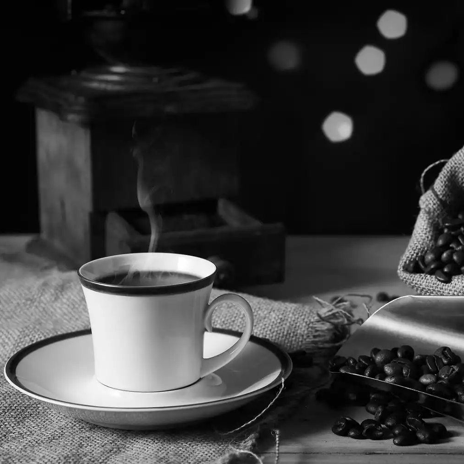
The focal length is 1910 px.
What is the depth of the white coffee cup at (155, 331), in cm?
100.2
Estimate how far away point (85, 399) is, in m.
1.007
